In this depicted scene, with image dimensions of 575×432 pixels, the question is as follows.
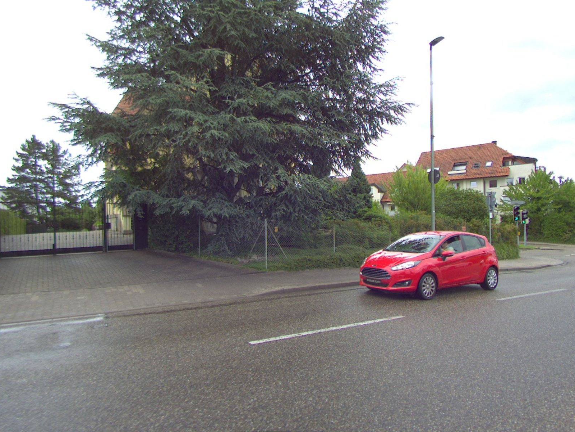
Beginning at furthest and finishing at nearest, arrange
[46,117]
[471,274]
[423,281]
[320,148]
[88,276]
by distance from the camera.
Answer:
[320,148]
[46,117]
[88,276]
[471,274]
[423,281]

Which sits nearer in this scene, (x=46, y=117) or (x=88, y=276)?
(x=88, y=276)

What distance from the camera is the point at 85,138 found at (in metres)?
13.4

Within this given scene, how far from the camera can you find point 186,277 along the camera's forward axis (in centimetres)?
969

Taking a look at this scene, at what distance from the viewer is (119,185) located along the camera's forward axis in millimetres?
12095

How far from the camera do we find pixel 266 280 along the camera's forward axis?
9589 mm

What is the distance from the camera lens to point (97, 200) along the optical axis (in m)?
12.3

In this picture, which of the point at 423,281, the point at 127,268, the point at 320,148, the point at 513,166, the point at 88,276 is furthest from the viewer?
the point at 513,166

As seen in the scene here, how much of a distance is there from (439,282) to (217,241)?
7.24 m

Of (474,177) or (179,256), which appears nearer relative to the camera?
(179,256)

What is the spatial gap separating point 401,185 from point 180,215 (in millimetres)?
15194

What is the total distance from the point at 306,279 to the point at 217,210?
3.80 metres

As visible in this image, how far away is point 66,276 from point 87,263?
5.71 feet

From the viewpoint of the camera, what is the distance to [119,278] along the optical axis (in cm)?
925

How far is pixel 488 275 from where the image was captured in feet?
30.1

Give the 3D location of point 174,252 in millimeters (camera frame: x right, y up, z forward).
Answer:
(-4274, -1319, 13228)

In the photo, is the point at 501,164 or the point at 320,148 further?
the point at 501,164

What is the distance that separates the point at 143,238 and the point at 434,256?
36.1 feet

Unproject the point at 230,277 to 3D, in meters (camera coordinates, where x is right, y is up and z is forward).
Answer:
(-1.62, -1.65, 9.88)

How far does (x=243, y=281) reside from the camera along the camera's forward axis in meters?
9.43

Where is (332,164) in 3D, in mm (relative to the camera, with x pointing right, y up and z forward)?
(1955, 2147, 15458)

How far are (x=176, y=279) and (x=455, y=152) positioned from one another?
60.6 metres

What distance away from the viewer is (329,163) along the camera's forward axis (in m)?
13.9
